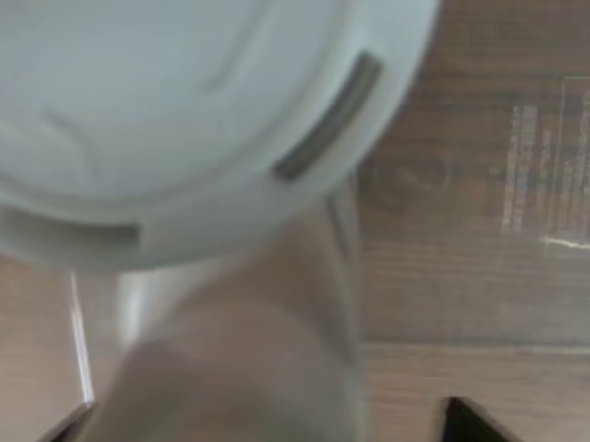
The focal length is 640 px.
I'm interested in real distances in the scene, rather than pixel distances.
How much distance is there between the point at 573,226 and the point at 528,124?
1.25 inches

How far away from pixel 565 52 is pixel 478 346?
3.39 inches

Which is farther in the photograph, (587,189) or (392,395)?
(392,395)

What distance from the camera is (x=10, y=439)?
0.710 feet

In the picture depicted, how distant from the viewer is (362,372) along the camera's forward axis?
7.71 inches

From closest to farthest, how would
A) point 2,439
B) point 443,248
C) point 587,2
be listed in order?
point 587,2
point 443,248
point 2,439

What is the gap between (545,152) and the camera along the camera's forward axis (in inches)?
6.67

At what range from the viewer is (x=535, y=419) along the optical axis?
19.6 centimetres

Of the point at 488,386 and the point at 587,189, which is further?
the point at 488,386

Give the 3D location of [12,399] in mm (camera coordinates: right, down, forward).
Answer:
(-94, 59, 211)

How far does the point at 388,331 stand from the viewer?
191mm

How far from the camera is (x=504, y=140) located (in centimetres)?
17.0

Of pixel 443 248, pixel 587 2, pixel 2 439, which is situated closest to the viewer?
pixel 587 2

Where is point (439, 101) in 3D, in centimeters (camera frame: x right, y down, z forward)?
(3.8, -3.1, 16.8)

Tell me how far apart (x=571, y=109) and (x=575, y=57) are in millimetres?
13

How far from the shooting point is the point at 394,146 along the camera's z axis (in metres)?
0.172

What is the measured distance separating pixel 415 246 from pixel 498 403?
0.189ft

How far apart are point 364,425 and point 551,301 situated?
6.8cm

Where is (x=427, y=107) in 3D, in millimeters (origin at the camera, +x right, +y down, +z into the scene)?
(35, -30, 168)

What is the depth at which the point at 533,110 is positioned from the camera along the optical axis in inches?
6.55

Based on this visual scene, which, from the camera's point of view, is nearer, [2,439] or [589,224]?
[589,224]

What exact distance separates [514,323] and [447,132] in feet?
0.197

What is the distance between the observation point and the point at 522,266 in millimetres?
180
